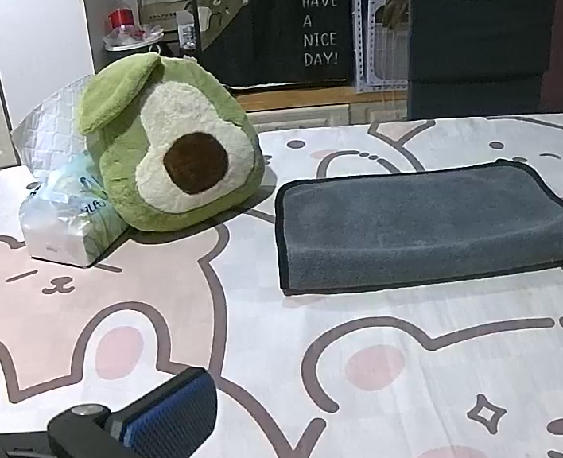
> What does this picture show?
A green avocado-shaped plush, a pack of tissues and a grey cloth with black edging lie on a table covered with a cartoon-animal print, with part of a gripper at the lower left.
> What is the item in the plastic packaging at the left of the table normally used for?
Wiping hands, faces or spills
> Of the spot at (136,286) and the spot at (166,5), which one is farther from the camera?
The spot at (166,5).
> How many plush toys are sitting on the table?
One
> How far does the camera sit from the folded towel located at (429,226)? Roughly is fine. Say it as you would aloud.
Five hundred seventy millimetres.
